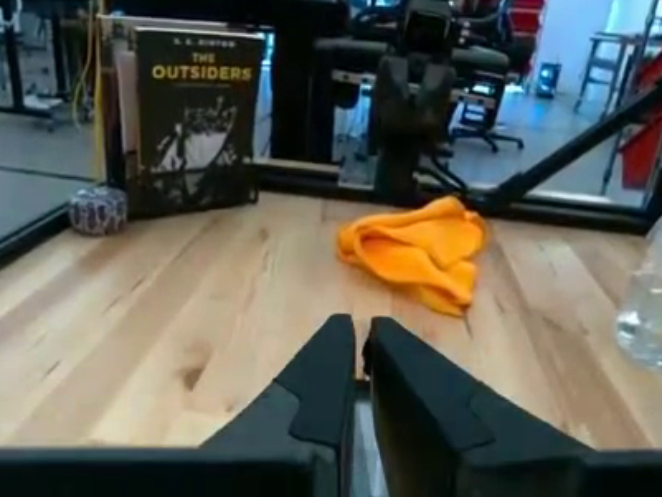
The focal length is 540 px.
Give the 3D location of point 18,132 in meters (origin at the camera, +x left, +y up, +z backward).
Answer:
(2.167, 0.801, -3.629)

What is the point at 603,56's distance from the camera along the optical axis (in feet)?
14.392

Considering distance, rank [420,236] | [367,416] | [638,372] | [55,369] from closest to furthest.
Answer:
[367,416]
[55,369]
[638,372]
[420,236]

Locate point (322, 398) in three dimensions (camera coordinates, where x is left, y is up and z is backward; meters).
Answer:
(0.001, -0.019, -0.069)

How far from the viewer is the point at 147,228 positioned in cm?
60.4

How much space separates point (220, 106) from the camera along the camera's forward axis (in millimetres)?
613

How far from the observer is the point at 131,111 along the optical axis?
22.57 inches

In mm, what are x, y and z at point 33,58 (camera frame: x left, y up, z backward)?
(2426, 1548, -4264)

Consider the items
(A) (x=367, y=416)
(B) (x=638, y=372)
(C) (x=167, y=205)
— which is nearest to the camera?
(A) (x=367, y=416)

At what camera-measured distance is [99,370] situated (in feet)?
1.212

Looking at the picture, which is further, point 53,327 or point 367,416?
point 53,327

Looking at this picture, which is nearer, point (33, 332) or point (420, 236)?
point (33, 332)

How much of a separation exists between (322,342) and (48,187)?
3029 millimetres

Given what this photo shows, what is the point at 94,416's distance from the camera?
0.327 meters

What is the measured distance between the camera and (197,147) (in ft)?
2.042

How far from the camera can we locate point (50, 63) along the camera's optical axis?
166.25 inches

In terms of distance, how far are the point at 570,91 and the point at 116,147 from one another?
467.7 centimetres

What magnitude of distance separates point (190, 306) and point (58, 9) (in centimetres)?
415.6

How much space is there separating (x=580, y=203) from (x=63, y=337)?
681 mm

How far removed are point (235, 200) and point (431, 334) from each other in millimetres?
339

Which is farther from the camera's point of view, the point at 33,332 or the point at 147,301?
the point at 147,301

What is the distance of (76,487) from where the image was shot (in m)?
0.034

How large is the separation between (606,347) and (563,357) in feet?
0.160
